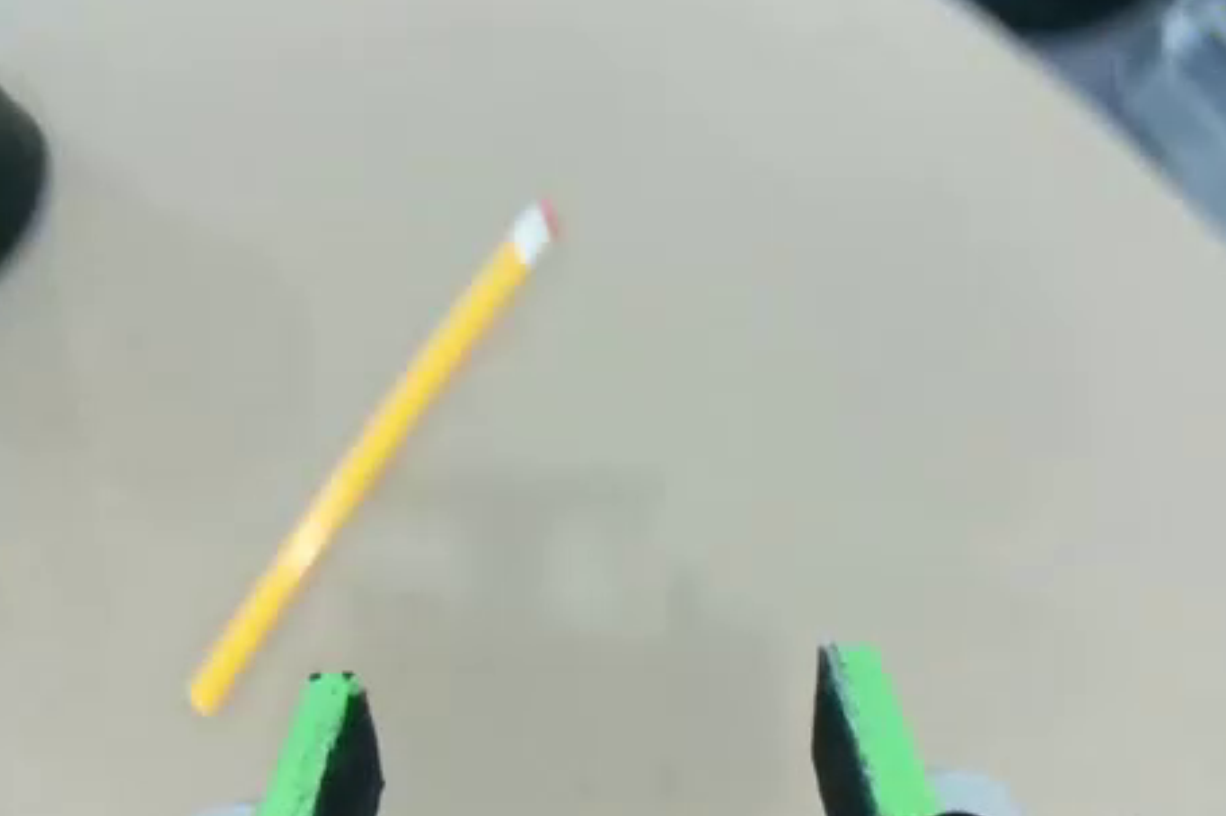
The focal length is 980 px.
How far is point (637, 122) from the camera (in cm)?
30.9
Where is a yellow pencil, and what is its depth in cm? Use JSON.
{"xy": [505, 270], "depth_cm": 29.8}
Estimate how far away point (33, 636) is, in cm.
26.7
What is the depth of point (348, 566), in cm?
28.4
